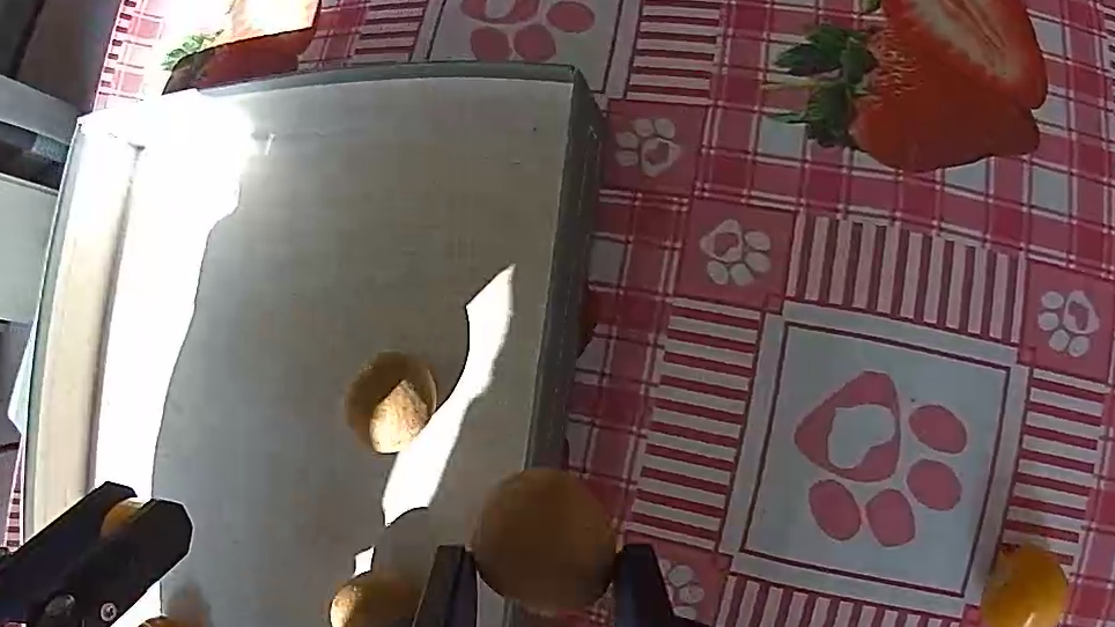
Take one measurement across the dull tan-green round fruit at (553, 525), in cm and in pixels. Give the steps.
Physical span: about 2.3 cm
Endpoints: (519, 601), (577, 476)
Apparent span = sqrt((577 - 519)^2 + (601 - 476)^2) = 138 px
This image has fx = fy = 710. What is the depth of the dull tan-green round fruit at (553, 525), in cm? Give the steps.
Depth = focal length * physical span / apparent span = 710 * 2.3 / 138 = 11.8 cm
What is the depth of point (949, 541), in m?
0.16
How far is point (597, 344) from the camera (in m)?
0.20
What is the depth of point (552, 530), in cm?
11.2
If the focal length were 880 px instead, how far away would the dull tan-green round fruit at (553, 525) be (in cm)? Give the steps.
Depth = focal length * physical span / apparent span = 880 * 2.3 / 138 = 14.7 cm
